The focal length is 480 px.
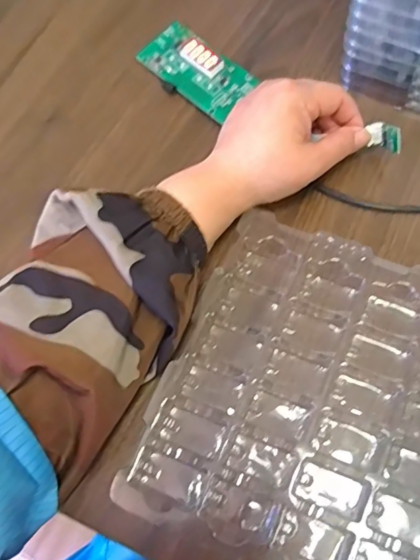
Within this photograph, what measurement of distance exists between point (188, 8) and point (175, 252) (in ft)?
0.86

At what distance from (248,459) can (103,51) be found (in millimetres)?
352

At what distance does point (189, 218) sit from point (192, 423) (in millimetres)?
128

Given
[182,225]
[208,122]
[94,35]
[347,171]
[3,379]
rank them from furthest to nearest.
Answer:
[94,35] > [208,122] > [347,171] > [182,225] > [3,379]

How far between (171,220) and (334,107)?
13.8 cm

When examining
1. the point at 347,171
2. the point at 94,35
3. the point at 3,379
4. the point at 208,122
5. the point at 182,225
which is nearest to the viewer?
the point at 3,379

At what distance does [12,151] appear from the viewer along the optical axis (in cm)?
41.0

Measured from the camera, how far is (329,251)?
1.040 feet

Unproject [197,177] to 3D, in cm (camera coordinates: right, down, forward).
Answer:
(-0.5, -6.2, 32.2)

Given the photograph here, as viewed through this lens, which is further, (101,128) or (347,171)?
(101,128)

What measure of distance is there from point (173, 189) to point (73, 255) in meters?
0.07

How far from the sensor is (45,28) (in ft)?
1.50

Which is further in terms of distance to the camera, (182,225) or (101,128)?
(101,128)

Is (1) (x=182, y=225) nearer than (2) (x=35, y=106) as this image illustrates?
Yes

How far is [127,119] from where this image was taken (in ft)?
1.35

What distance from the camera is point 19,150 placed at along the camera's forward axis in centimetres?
41.0

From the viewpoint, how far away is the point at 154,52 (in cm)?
42.8

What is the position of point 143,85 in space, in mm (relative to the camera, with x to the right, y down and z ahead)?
(-49, -150, 422)

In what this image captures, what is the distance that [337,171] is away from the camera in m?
0.36

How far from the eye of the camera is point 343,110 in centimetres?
34.5

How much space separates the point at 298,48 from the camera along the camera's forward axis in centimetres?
42.2

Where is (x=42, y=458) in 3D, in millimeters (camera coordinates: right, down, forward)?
(-93, 101, 267)

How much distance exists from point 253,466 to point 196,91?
0.953 ft
